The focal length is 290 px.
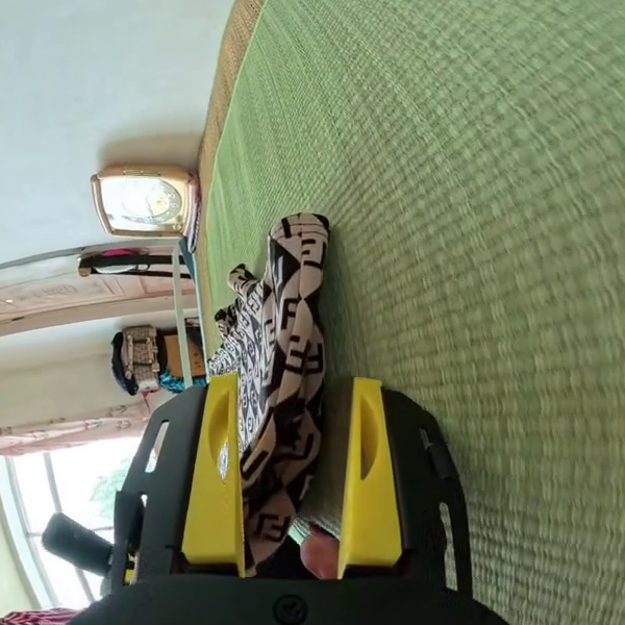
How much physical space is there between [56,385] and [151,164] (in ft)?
9.341

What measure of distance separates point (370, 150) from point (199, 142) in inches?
34.97

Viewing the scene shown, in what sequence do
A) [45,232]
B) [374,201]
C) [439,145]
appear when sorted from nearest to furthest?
[439,145]
[374,201]
[45,232]

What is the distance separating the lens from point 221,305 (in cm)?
69.6

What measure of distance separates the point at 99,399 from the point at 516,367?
3.366 metres

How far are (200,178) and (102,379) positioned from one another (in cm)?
267.6

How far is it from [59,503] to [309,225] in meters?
3.985

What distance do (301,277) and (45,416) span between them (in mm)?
3550

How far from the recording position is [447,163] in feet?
0.428

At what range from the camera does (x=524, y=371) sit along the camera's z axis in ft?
0.319

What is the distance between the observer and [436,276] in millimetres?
141

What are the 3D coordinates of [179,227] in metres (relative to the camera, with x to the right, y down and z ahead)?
(-0.537, -0.378, 1.142)

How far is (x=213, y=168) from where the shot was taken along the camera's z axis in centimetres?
65.9

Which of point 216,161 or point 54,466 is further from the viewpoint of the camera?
point 54,466

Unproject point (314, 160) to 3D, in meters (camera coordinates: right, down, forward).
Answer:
(0.004, -0.136, 0.250)

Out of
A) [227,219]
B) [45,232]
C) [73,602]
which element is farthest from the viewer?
[73,602]

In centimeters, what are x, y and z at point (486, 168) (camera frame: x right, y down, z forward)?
(7.6, -6.7, 11.2)

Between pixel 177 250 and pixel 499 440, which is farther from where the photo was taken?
pixel 177 250

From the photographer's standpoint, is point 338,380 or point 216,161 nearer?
point 338,380

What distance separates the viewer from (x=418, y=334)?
0.500 ft

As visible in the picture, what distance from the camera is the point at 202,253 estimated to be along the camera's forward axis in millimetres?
959

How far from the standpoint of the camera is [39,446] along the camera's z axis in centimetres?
195.3

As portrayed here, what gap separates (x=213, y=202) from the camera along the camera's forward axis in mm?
693
